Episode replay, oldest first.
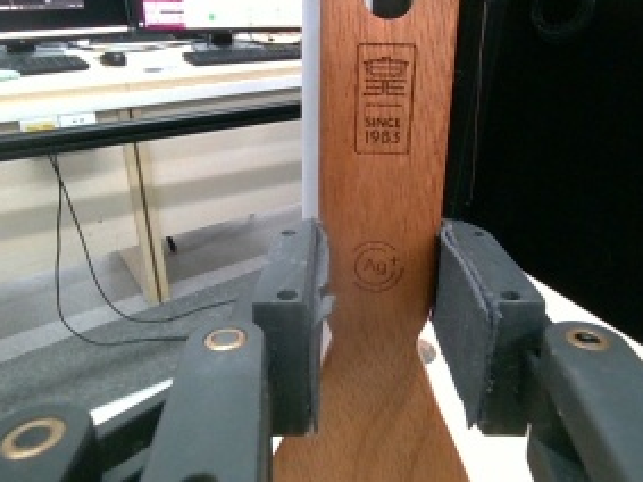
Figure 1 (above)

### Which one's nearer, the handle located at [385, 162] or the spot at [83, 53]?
The handle located at [385, 162]

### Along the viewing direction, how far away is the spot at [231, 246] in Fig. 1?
Approximately 1.98 m

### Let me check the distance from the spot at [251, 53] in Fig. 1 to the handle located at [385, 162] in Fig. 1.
Approximately 1.68 m

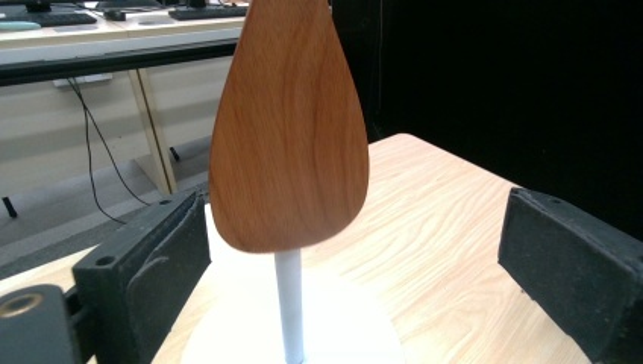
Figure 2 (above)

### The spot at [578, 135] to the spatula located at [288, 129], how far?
Approximately 1.30 m

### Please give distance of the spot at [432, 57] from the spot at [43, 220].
Approximately 1.80 m

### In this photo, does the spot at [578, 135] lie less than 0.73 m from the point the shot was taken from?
Nope

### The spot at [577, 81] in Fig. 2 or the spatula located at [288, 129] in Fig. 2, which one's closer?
The spatula located at [288, 129] in Fig. 2

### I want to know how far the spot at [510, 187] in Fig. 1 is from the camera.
Approximately 1.58 m

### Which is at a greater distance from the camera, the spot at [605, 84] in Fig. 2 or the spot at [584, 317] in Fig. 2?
The spot at [605, 84] in Fig. 2

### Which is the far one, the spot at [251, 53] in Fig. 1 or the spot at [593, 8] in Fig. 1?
The spot at [251, 53] in Fig. 1

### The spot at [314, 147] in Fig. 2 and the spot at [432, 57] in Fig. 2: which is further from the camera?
The spot at [432, 57] in Fig. 2

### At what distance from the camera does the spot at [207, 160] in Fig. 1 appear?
Approximately 1.55 m

